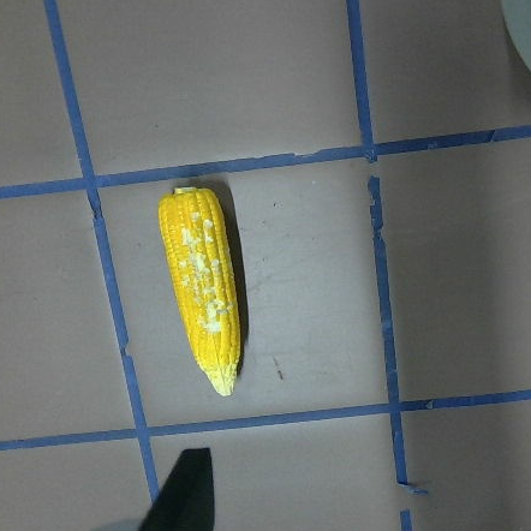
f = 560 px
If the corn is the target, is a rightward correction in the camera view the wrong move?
Yes
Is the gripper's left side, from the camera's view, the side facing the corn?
Yes
